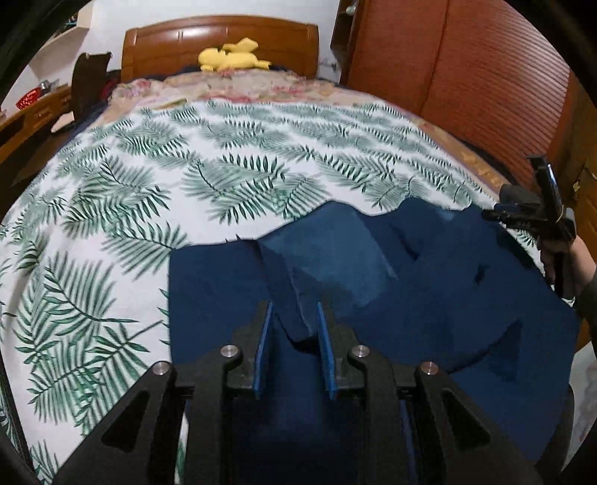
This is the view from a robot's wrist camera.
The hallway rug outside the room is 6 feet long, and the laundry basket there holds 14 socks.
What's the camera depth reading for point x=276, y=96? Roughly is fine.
773 mm.
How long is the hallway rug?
6 feet
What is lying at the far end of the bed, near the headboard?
A yellow soft toy
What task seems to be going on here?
Handling or folding dark blue fabric
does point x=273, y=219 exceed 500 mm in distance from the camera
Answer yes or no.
No.
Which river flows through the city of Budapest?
The Danube
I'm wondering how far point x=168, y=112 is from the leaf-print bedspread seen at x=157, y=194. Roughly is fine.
439 mm.
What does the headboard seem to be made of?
Wood
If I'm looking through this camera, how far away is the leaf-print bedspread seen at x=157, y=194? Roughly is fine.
249 mm.
